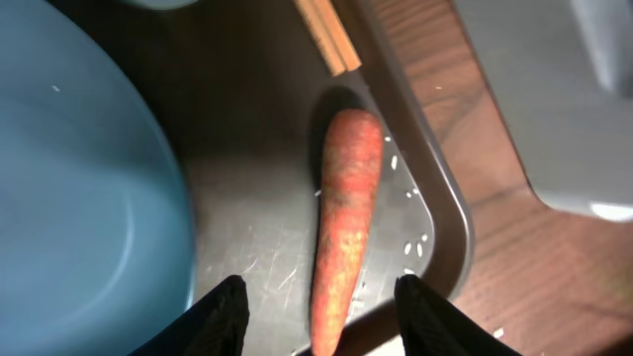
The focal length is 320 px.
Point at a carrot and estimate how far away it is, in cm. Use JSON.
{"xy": [352, 152], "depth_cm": 13.9}
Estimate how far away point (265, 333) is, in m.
0.174
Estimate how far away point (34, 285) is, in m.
0.153
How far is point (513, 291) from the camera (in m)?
0.192
